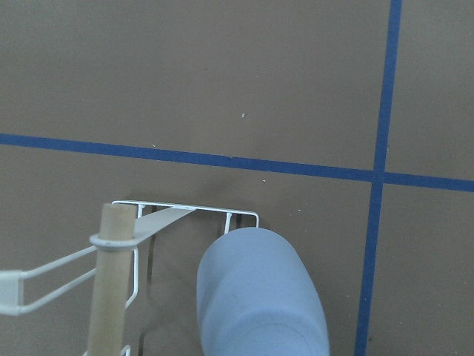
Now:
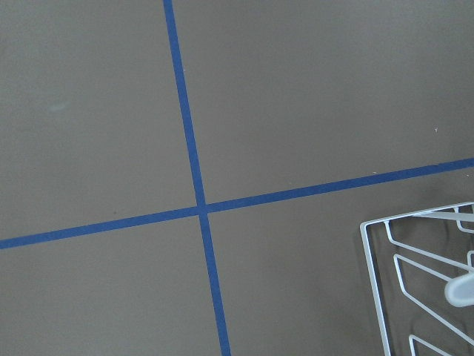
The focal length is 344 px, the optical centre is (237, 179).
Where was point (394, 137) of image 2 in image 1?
[190, 110]
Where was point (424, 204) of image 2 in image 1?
[199, 199]
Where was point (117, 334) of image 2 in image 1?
out of view
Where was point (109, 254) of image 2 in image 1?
out of view
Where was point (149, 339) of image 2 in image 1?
out of view
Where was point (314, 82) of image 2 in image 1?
[115, 19]
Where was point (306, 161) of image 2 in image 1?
[78, 110]
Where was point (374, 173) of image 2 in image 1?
[153, 146]
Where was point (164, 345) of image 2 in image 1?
out of view
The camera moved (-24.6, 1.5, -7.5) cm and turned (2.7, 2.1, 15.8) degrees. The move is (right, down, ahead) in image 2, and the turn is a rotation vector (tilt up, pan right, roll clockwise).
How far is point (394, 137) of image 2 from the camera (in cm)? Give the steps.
Same point in image 1: (190, 110)
Lens distortion: small
Corrected for the turn = (190, 110) rotated by (-2.7, -2.1, -15.8) degrees = (163, 143)
Disparity in x = 163 − 394 = -231 px
Pixels from centre = 163 − 237 = -74 px
Depth = (focal length × move right − pixels from centre × move ahead) / disparity = (344 × (-24.6) − (-74) × (-7.5)) / (-231) = (-8462.4 − 555) / (-231) = -9017.4 / (-231) = 39.0 cm
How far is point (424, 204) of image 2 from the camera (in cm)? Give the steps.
Same point in image 1: (199, 199)
Lens distortion: small
Corrected for the turn = (199, 199) rotated by (-2.7, -2.1, -15.8) degrees = (195, 227)
Disparity in x = 195 − 424 = -229 px
Pixels from centre = 195 − 237 = -42 px
Depth = (focal length × move right − pixels from centre × move ahead) / disparity = (344 × (-24.6) − (-42) × (-7.5)) / (-229) = (-8462.4 − 315) / (-229) = -8777.4 / (-229) = 38.3 cm
